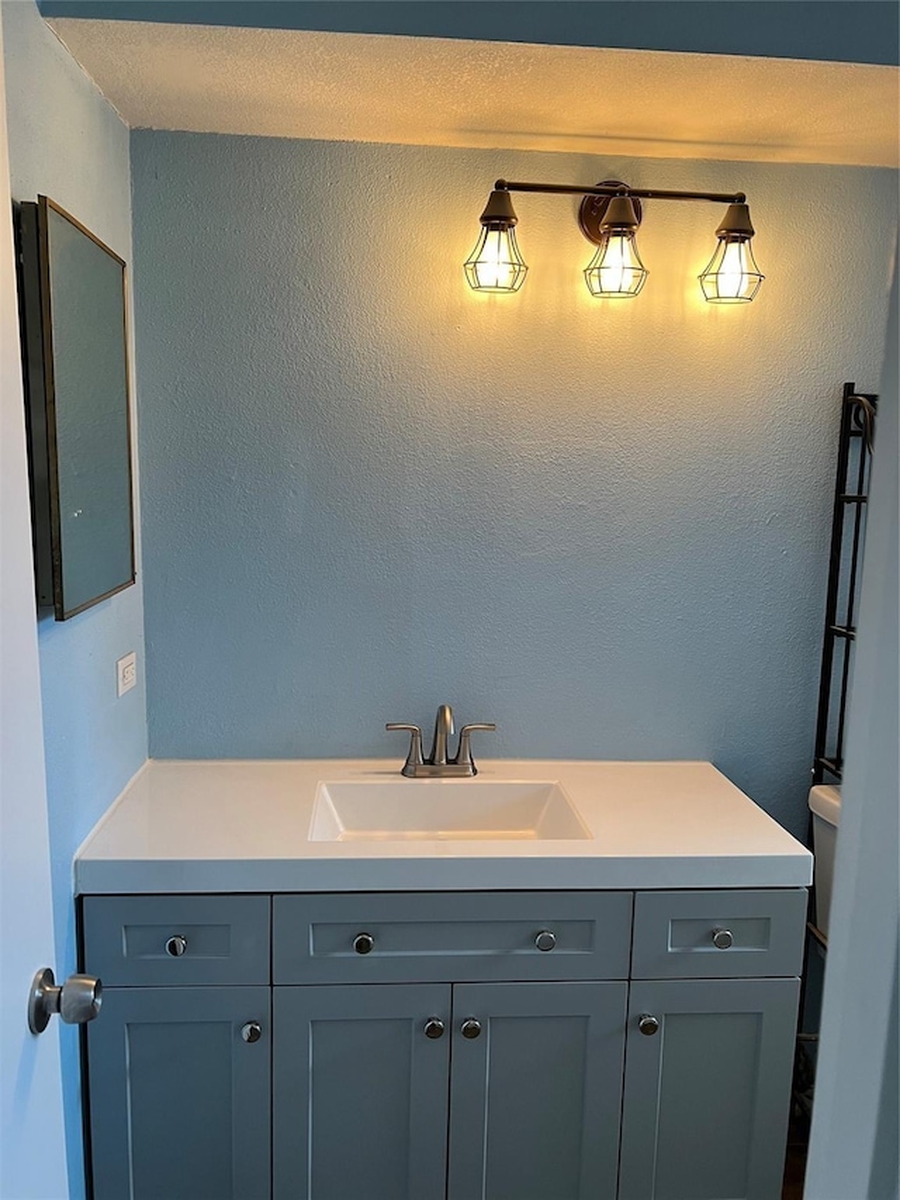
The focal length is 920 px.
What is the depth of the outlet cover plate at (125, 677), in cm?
203.9
